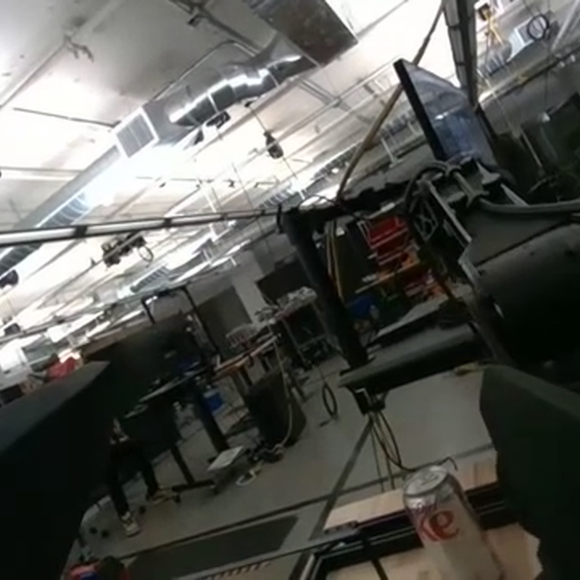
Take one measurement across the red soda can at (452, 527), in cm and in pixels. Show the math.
True size ≈ 6.1 cm
Endpoints: (423, 542), (475, 517)
Size in pixels = √((475 - 423)² + (542 - 517)²) = 58 px
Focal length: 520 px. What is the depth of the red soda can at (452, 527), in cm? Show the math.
Depth = focal length × true size / size in pixels = 520 × 6.1 / 58 = 54.7 cm
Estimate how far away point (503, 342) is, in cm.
24.8
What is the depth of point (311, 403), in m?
4.90
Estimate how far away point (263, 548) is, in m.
2.88
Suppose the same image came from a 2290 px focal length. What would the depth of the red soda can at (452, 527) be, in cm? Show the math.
Depth = focal length × true size / size in pixels = 2290 × 6.1 / 58 = 240.8 cm
